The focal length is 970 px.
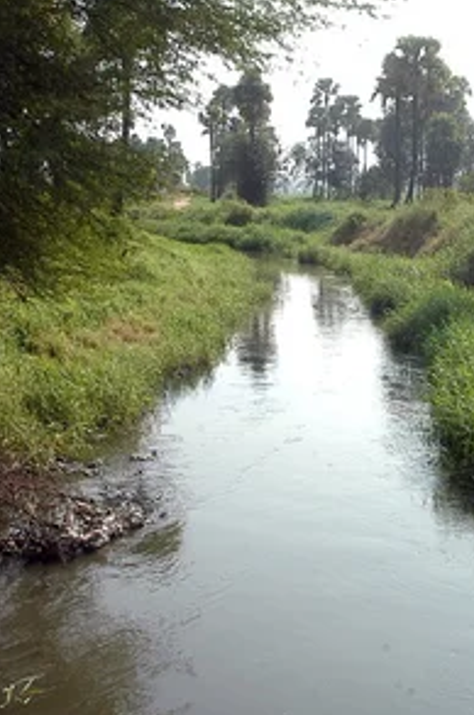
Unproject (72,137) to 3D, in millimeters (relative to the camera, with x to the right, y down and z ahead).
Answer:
(-1479, -1987, 8732)

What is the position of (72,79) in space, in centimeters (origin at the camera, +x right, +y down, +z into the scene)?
(-153, -260, 898)

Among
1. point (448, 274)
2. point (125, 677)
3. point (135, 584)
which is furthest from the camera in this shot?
point (448, 274)

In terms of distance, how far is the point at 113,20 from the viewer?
9750 mm

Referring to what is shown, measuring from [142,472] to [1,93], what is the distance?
4.82 meters

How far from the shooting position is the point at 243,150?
72.6 meters

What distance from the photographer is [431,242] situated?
34.2m

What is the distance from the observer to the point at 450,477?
1152cm

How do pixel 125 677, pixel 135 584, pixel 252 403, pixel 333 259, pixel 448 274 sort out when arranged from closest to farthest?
pixel 125 677, pixel 135 584, pixel 252 403, pixel 448 274, pixel 333 259

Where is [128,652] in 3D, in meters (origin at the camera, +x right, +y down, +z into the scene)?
(-0.75, 2.08, 7.20)

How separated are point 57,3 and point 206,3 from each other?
154 cm

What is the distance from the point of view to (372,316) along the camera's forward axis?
27092mm

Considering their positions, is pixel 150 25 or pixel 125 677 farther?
pixel 150 25

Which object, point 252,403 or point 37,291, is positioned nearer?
point 37,291

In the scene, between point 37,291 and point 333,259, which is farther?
point 333,259

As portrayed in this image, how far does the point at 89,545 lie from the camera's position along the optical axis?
29.8 ft

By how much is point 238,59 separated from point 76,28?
1807mm

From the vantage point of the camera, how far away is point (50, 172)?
8.83m

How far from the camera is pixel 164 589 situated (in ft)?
27.3

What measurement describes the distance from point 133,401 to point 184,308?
8791mm

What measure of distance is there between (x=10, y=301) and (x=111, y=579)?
669 centimetres

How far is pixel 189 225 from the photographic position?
178ft

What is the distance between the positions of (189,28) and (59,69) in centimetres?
184
